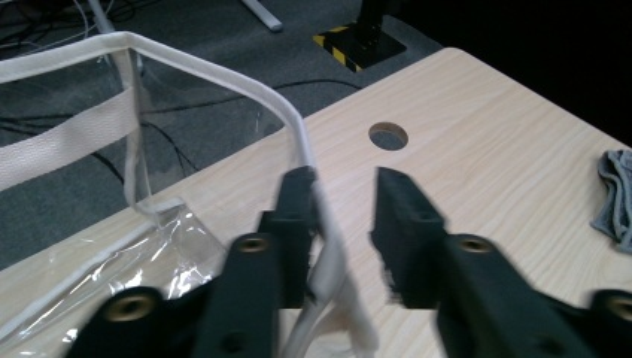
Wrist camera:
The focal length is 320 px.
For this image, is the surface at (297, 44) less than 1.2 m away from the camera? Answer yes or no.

no

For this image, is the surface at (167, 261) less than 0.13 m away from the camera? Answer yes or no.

no

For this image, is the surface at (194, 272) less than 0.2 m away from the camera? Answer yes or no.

no

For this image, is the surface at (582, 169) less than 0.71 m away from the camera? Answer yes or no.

yes

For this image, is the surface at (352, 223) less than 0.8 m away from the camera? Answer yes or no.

yes

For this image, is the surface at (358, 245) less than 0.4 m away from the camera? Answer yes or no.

yes

